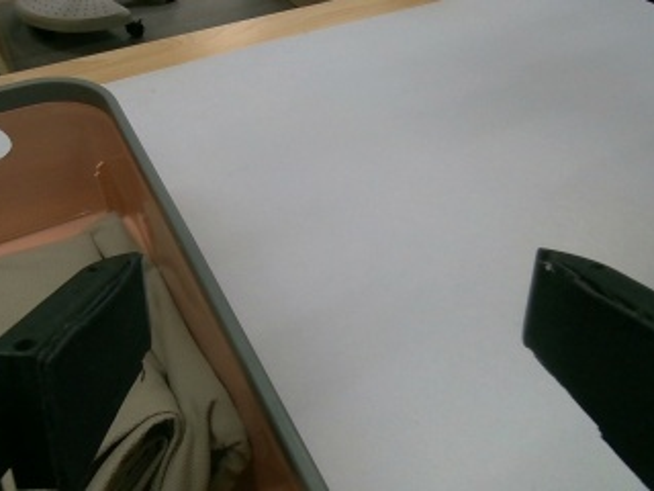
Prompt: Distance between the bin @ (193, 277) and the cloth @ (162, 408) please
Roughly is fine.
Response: 45 mm

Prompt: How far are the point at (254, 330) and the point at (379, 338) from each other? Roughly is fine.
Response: 66 mm

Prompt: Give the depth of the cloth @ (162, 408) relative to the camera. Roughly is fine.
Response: 143 mm

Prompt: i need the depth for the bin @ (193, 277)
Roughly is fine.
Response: 153 mm

